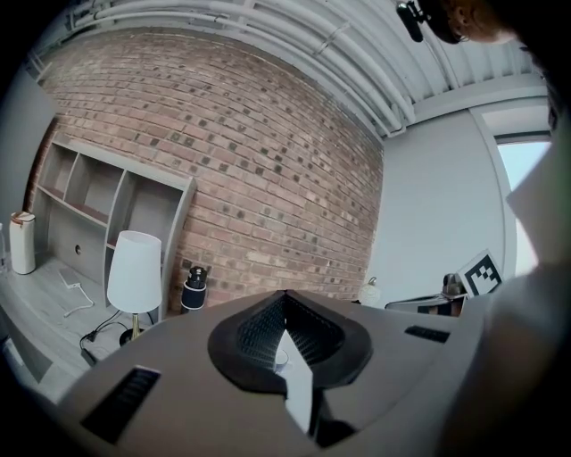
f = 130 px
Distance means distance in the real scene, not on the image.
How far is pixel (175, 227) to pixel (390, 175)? 171.2 centimetres
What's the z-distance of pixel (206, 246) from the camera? 54.4 centimetres
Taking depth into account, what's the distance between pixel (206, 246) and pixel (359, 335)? 62.3 centimetres
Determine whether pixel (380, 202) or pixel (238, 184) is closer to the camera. pixel (238, 184)
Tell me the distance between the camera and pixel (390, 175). 112.2 centimetres
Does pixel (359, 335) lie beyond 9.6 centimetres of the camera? no
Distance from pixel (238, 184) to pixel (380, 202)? 128.2 centimetres
